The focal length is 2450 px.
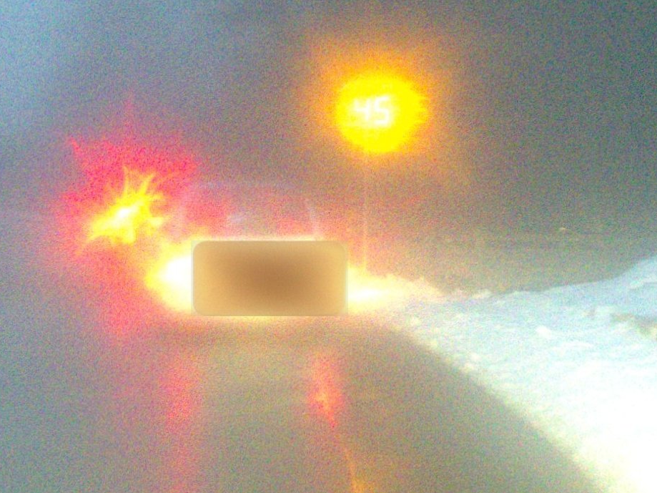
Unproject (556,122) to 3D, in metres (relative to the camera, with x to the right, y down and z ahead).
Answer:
(2.53, -1.37, 27.14)

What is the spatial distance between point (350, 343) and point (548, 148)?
20.6ft

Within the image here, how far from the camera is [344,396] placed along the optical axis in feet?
69.9

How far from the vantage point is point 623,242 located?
26.8m

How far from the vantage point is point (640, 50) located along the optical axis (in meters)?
26.9

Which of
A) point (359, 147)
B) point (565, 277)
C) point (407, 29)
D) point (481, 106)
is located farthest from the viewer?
point (407, 29)

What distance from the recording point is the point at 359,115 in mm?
31520

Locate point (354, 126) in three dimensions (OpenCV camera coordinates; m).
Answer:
(0.34, -1.54, 31.64)

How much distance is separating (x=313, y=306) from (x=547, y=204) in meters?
6.12

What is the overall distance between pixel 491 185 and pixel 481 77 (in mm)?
2809

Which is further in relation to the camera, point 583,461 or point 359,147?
point 359,147

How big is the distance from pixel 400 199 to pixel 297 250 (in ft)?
43.4

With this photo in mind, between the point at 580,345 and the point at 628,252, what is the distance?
9255 mm

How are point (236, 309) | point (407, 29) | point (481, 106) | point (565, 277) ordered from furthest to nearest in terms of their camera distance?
1. point (407, 29)
2. point (481, 106)
3. point (565, 277)
4. point (236, 309)

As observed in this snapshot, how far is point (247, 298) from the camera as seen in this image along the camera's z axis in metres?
21.1

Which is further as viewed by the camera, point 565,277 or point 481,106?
point 481,106

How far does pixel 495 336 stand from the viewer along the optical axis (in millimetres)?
20268

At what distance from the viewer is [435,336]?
21.8 metres

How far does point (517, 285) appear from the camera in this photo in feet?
86.2

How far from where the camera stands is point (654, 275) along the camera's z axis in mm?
26346

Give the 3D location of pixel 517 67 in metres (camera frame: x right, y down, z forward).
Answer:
(2.02, -1.90, 26.08)

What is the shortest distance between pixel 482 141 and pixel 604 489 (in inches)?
645

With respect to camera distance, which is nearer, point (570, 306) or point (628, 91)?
point (570, 306)
